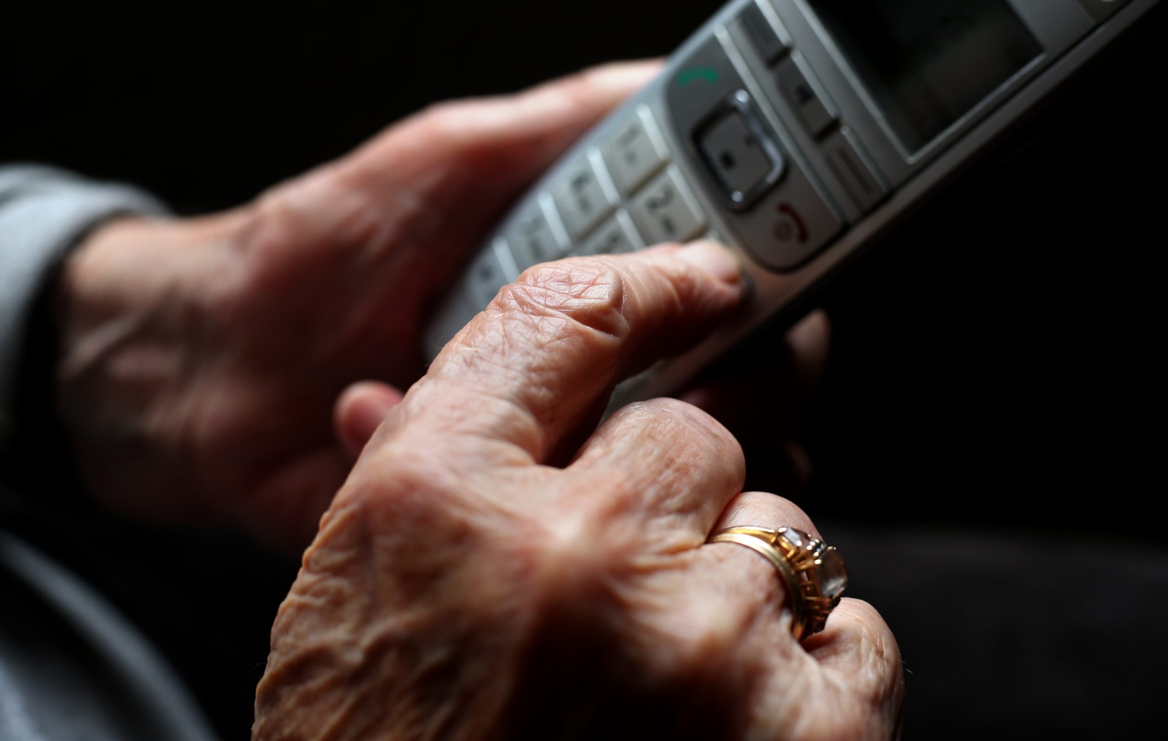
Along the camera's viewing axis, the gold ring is 5 inches out.
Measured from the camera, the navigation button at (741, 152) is 7 inches away.
